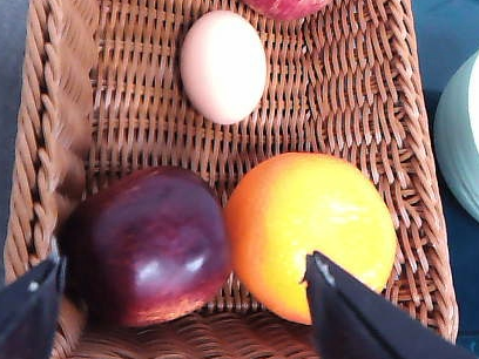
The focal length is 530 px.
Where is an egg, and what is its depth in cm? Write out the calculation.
Pixel: (223, 59)
Edges: (223, 11), (223, 123)
Size in pixels = 123 - 11 = 112 px
Physical size ~ 5.9 cm
Depth = focal length * physical size / size in pixels = 530 * 5.9 / 112 = 27.9 cm
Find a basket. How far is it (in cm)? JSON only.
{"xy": [106, 113], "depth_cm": 26.8}
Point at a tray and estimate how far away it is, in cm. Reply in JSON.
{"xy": [463, 7], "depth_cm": 40.4}
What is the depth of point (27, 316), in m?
0.100
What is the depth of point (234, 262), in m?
0.235
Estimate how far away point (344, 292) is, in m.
0.105
